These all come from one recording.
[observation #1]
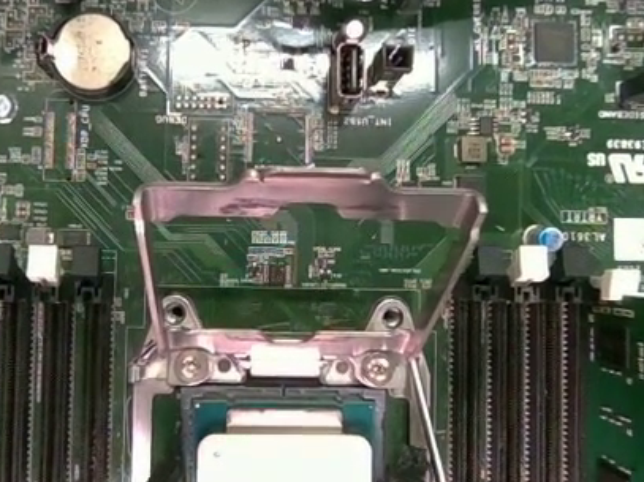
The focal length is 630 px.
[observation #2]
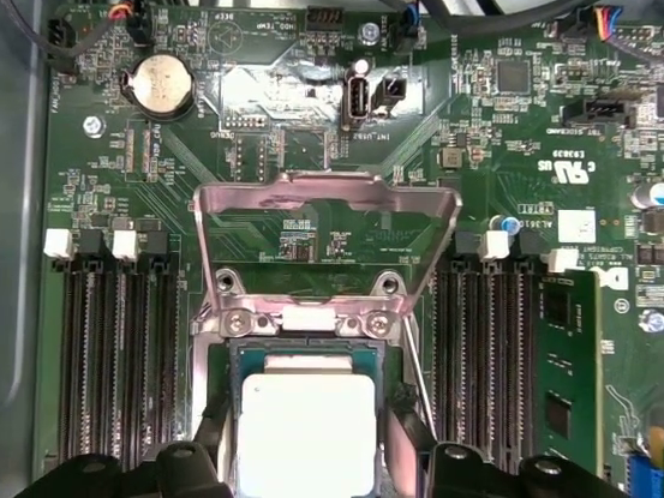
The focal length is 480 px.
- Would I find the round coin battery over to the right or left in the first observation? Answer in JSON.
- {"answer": "left"}
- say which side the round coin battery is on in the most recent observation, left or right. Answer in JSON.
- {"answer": "left"}
